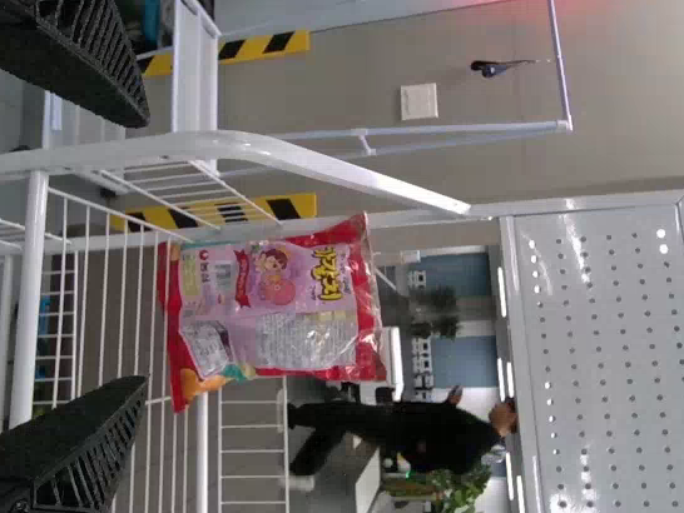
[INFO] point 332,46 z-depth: 173 cm
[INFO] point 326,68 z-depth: 172 cm
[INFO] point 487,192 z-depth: 153 cm
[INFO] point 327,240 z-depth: 53 cm
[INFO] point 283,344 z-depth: 48 cm
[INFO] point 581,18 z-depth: 157 cm
